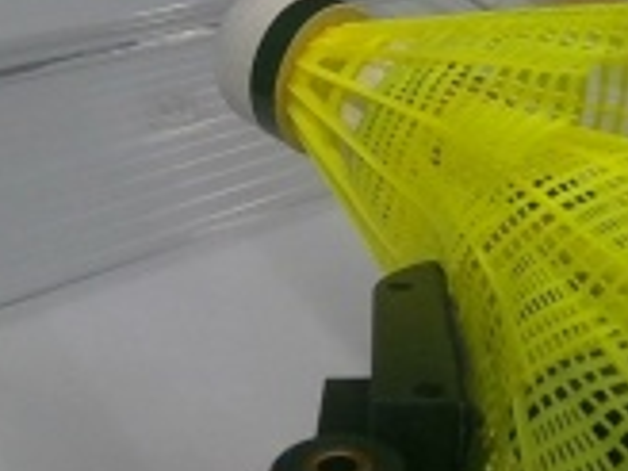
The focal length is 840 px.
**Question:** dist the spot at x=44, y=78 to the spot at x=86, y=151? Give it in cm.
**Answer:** 2.8 cm

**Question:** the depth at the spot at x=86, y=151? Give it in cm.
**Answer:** 23.9 cm

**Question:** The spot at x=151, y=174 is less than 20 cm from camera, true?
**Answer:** no

